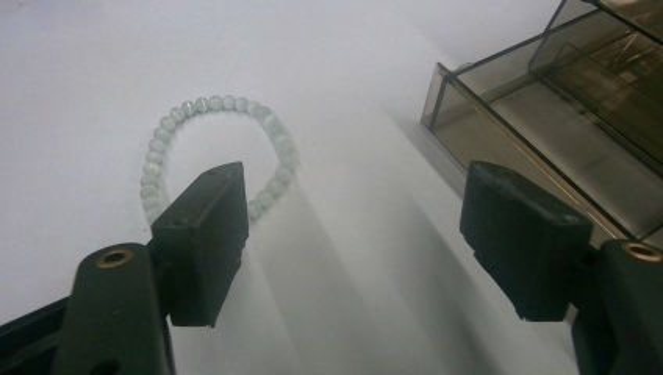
(1) Camera-to-spot at pixel (72, 108) range (cm)?
Solution: ~14.6cm.
(2) What depth would a depth sensor at the camera report for the spot at pixel (100, 217) (cm)?
Solution: ~11.9cm.
(3) Is it the spot at pixel (64, 263) or the spot at pixel (144, 253) that's closer to the camera?
Solution: The spot at pixel (144, 253).
(4) Say the depth of the spot at pixel (258, 275). Report lengths in cm.
Solution: ~10.9cm.
(5) What is the depth separation between the spot at pixel (343, 122) and the spot at pixel (266, 53), the farther of the two (cm)?
Solution: ~2.4cm.
(6) Give an estimate of the distance between the spot at pixel (144, 253) and the spot at pixel (100, 217). Report lengths in cm.
Solution: ~6.9cm.
